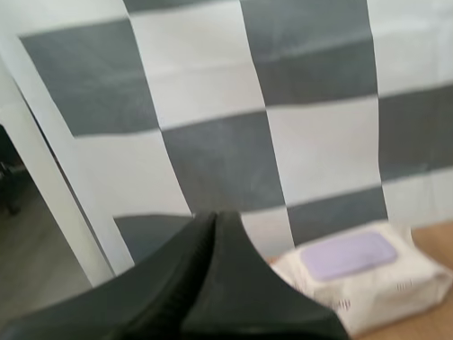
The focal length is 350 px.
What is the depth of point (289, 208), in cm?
54.4
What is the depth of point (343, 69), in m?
0.454
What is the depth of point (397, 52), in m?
0.443
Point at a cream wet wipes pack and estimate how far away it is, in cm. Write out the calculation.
Pixel: (368, 272)
Opposite edges: (350, 229), (383, 324)
Apparent size = sqrt((383 - 350)**2 + (324 - 229)**2) = 101 px
Physical size ~ 12.3 cm
Depth = focal length * physical size / apparent size = 350 * 12.3 / 101 = 42.6 cm
